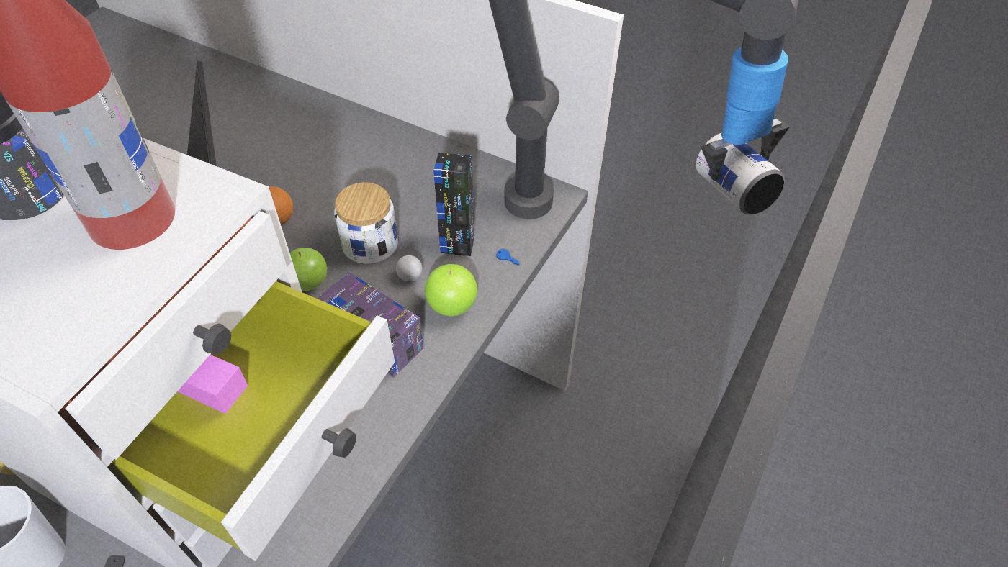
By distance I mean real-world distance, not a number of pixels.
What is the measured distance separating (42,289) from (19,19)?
0.760 ft

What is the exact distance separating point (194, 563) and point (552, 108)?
0.756m

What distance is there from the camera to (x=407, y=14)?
3.959ft

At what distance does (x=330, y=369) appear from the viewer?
31.75 inches

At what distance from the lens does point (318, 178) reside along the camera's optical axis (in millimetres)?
1291

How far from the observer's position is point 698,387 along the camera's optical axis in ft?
5.874

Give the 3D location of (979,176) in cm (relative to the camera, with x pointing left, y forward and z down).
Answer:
(-143.5, 226.8, -32.3)

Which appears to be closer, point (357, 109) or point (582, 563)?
point (357, 109)

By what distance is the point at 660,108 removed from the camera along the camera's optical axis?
245.9 centimetres

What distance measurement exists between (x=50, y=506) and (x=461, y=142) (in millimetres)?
834

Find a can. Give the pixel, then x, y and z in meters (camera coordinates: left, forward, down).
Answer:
(744,178), at (-0.326, 1.016, -0.143)

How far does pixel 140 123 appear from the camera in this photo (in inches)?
54.29

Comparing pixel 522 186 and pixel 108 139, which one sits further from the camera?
pixel 522 186

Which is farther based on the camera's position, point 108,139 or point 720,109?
point 720,109

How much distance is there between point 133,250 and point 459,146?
76.1 centimetres

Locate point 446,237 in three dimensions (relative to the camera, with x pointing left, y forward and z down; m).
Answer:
(0.088, 1.156, -0.070)

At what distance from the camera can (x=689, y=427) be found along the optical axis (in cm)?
172.4

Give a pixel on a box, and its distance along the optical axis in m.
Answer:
(454,203), 1.095 m

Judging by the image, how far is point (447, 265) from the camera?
1.086 m
